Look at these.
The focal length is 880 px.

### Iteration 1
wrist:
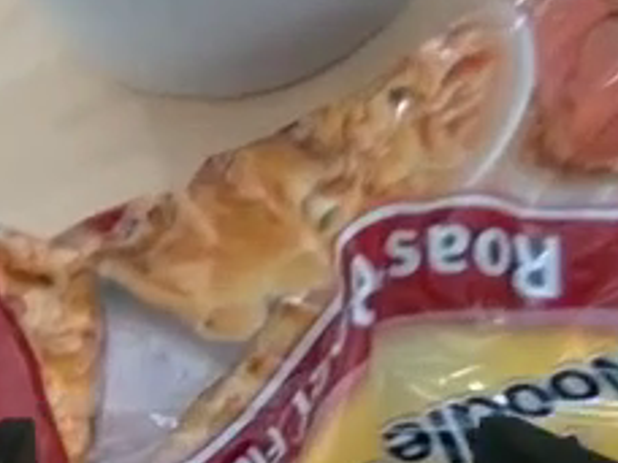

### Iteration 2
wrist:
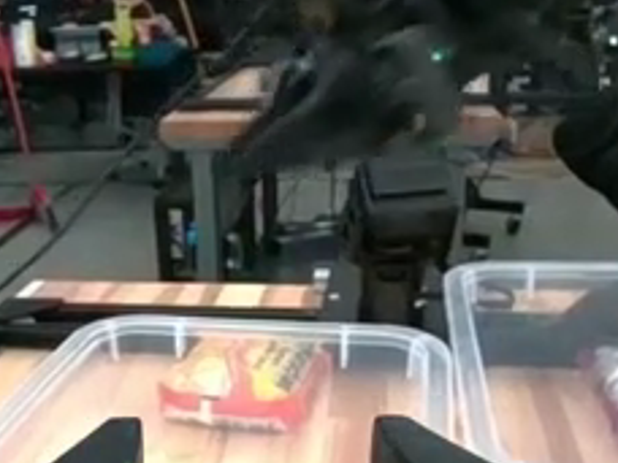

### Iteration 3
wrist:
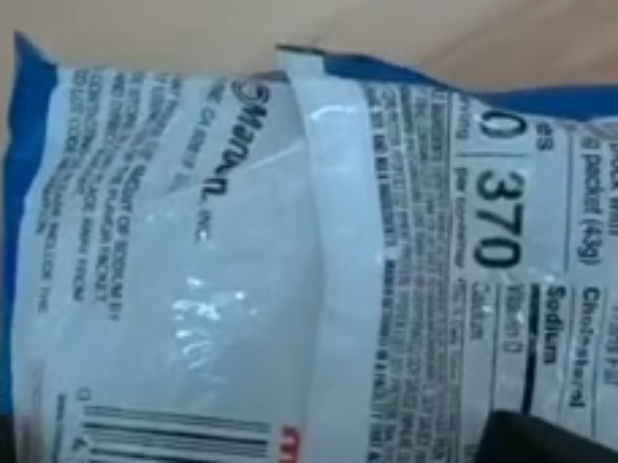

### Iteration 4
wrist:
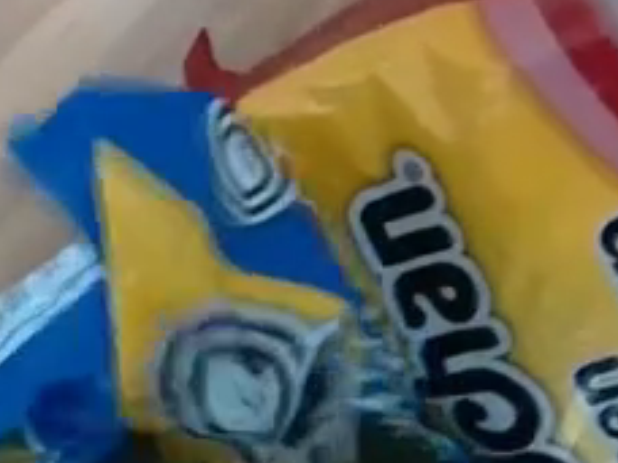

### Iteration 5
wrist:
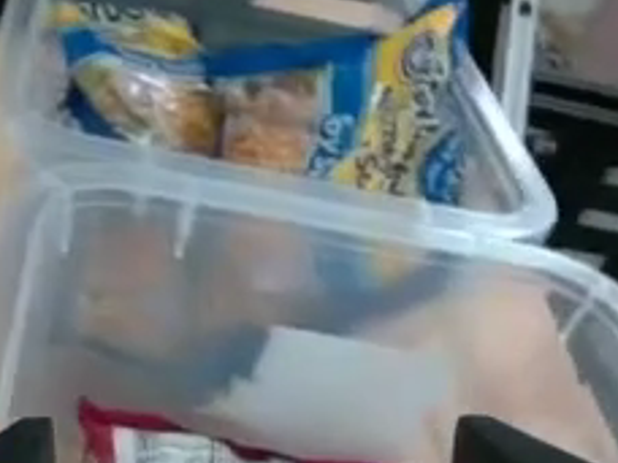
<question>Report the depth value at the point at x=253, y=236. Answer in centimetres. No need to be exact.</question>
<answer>27</answer>
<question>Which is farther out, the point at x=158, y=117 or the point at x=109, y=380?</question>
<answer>point at x=158, y=117</answer>
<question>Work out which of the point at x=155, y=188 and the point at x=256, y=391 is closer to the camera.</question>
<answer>point at x=155, y=188</answer>
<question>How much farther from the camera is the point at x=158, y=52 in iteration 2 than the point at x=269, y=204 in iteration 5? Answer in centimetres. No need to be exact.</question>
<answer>405</answer>
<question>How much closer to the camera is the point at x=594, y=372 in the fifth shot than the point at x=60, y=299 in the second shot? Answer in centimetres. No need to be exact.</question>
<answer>60</answer>
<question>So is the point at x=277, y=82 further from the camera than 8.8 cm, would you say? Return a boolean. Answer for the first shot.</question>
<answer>True</answer>
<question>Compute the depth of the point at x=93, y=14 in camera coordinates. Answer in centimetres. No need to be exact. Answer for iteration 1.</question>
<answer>15</answer>
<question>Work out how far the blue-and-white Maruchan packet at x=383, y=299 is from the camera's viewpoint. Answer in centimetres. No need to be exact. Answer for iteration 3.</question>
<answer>11</answer>
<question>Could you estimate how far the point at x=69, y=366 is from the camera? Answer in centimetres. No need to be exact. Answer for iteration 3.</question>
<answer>10</answer>
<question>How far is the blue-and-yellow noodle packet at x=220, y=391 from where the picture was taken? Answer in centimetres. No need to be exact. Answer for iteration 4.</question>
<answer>9</answer>
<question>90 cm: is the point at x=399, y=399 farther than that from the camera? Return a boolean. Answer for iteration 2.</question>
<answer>False</answer>
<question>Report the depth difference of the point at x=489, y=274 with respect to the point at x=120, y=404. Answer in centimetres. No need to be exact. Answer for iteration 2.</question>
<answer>13</answer>
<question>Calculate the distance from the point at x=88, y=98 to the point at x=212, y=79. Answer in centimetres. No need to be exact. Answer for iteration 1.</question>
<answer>3</answer>
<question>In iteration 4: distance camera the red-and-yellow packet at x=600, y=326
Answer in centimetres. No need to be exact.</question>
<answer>10</answer>
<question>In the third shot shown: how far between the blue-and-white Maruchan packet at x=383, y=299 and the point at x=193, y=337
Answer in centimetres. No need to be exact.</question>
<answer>2</answer>
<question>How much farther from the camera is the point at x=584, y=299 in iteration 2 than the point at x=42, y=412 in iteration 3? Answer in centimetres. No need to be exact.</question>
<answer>51</answer>
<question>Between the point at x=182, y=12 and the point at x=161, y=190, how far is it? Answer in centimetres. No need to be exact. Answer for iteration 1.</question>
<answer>4</answer>
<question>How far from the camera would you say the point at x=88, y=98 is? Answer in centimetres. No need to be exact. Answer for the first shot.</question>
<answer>18</answer>
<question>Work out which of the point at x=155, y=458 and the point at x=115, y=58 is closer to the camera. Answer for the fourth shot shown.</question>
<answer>point at x=155, y=458</answer>
